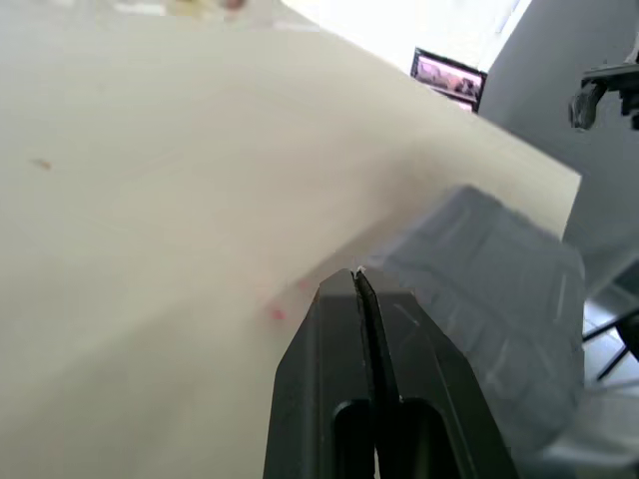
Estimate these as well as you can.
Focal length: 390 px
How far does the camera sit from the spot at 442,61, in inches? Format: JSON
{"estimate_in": 40.3}
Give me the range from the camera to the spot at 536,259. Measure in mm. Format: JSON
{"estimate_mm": 243}
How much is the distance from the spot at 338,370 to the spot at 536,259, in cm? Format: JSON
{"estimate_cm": 22.3}
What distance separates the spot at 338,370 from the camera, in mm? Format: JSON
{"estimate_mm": 62}
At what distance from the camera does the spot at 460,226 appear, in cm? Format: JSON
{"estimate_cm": 24.3}
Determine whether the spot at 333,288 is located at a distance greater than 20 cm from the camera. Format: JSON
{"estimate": false}
